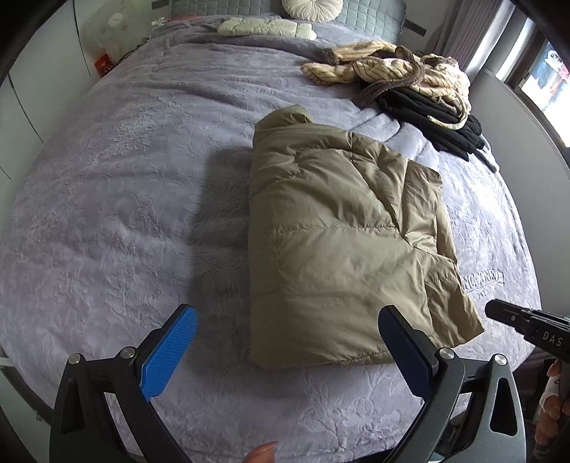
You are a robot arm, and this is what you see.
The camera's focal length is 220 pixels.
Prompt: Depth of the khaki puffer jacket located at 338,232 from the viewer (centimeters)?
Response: Roughly 21.1 centimeters.

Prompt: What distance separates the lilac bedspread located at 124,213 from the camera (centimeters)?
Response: Roughly 30.0 centimeters.

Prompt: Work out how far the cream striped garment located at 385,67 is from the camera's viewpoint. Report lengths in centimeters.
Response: Roughly 41.2 centimeters.

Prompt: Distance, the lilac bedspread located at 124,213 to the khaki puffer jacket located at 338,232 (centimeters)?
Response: Roughly 34.5 centimeters.

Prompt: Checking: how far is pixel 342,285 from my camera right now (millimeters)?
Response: Roughly 182 millimeters.

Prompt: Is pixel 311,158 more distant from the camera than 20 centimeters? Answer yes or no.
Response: Yes.

